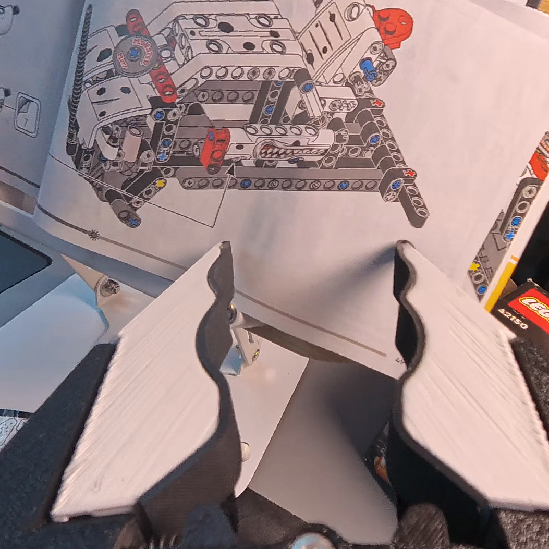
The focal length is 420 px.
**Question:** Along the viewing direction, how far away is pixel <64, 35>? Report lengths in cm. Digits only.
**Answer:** 18.3

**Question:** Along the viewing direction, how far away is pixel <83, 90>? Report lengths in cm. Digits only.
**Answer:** 17.2

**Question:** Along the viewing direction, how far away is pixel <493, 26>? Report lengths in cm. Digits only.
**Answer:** 12.9

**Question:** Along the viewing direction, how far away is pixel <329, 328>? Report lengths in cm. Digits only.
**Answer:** 16.1

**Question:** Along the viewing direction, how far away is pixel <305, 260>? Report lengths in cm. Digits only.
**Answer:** 15.8

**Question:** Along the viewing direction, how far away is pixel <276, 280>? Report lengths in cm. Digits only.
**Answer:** 16.2

